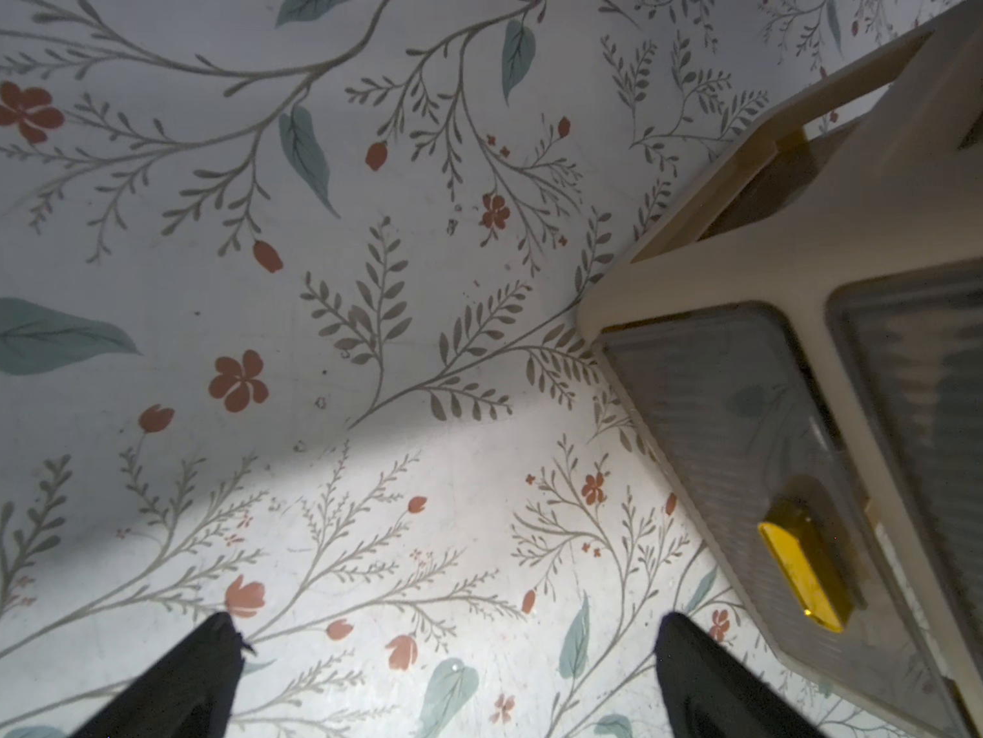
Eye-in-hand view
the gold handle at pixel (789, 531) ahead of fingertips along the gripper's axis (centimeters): 4.4
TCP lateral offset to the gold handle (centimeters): right: 11.2
